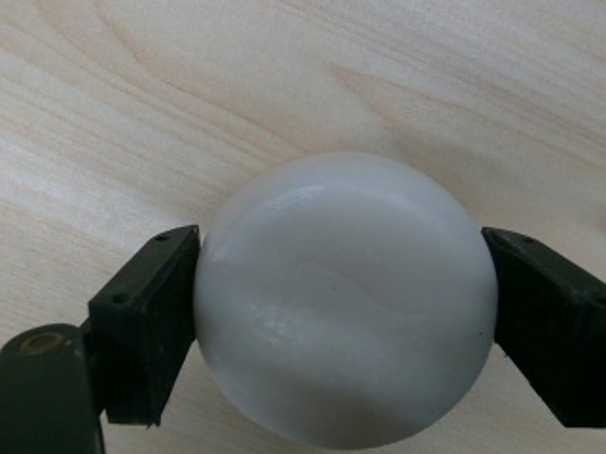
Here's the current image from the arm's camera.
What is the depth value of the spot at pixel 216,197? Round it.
0.12 meters
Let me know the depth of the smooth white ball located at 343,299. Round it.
0.08 meters
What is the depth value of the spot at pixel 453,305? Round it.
0.08 meters
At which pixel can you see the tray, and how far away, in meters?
not found
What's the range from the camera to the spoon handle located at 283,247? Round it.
not in the image
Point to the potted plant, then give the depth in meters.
can't see any potted plant
